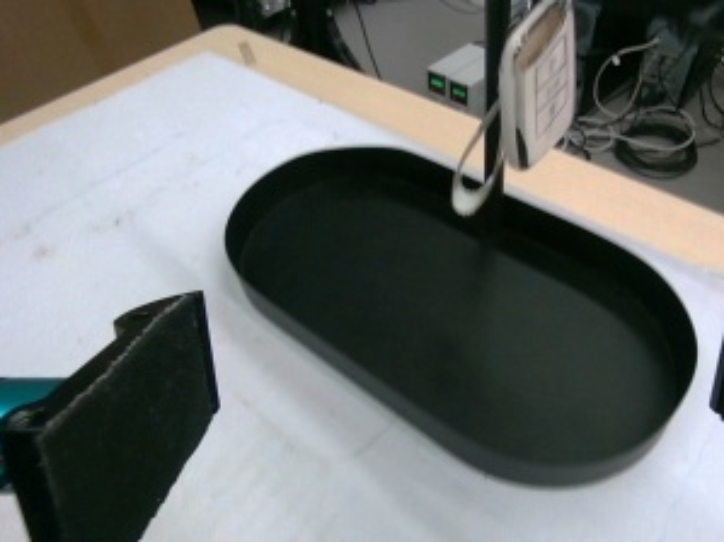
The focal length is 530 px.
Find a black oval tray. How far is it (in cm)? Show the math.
Pixel: (514, 335)
Endpoints: (243, 197), (668, 420)
Size in pixels = √((668 − 243)² + (420 − 197)²) = 480 px
Real size ≈ 29.5 cm
Depth = focal length × real size ÷ size in pixels = 530 × 29.5 ÷ 480 = 32.6 cm
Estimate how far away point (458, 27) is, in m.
2.015
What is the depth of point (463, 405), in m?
0.276
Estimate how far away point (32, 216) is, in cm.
41.1
